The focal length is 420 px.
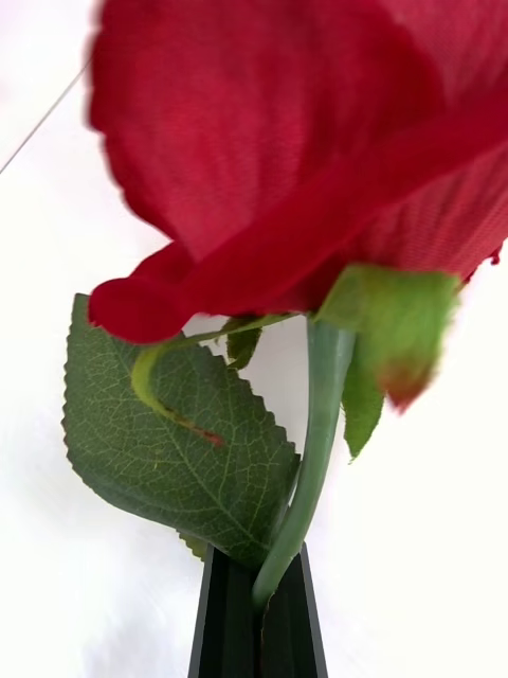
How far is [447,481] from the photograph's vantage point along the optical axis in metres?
0.120

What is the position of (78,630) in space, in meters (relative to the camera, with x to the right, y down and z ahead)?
(-0.060, 0.102, 0.145)

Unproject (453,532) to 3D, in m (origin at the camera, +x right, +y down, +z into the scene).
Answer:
(0.060, 0.057, 0.122)

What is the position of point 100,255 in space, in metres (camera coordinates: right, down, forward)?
(-0.045, -0.025, 0.125)

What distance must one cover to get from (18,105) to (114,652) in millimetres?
181

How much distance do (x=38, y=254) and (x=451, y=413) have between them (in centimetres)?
13.1

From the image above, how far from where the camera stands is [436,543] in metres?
0.123

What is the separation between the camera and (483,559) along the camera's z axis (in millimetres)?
122

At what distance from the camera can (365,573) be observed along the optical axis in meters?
0.127

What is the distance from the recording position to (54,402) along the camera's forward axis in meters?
0.133

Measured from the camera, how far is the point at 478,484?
11.9cm

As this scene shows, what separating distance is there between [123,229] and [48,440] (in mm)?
73

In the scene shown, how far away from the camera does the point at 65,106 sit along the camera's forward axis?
0.120 metres

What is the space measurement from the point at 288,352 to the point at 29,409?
0.087 meters

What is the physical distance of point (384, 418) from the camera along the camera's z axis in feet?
0.394

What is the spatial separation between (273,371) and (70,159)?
3.41 inches

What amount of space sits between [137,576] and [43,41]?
16.8cm

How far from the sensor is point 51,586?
14.4 centimetres
